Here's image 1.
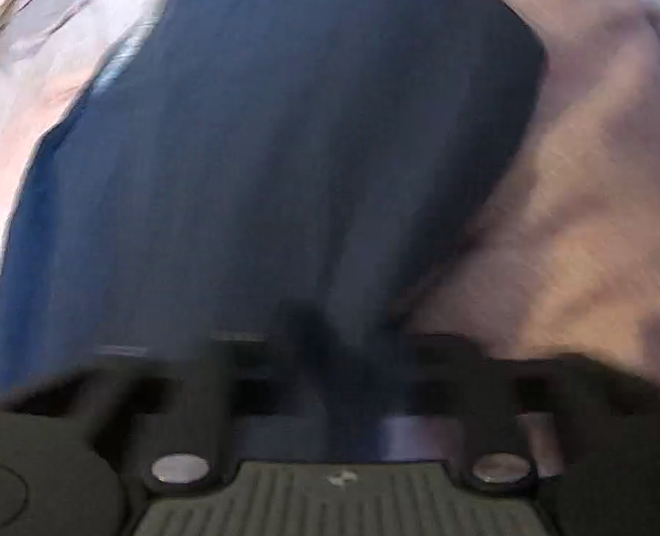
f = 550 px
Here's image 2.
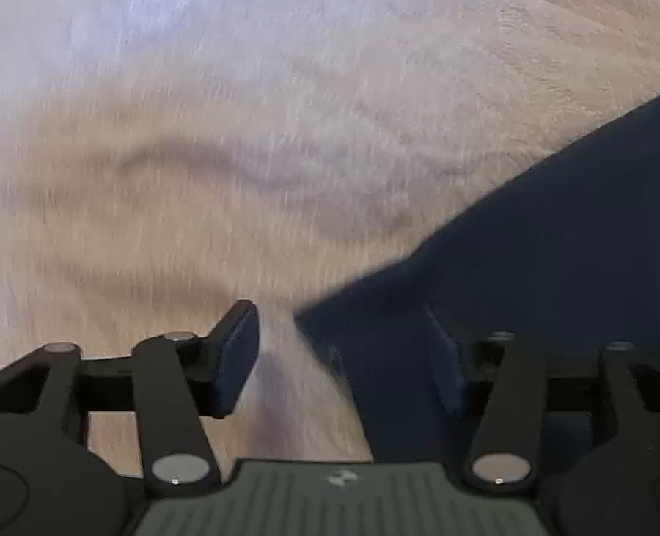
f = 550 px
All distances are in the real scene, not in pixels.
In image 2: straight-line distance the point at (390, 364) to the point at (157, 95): 16.9 cm
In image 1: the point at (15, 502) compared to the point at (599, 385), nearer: the point at (15, 502)
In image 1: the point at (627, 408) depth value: 7.7 cm
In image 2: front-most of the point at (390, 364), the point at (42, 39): the point at (390, 364)
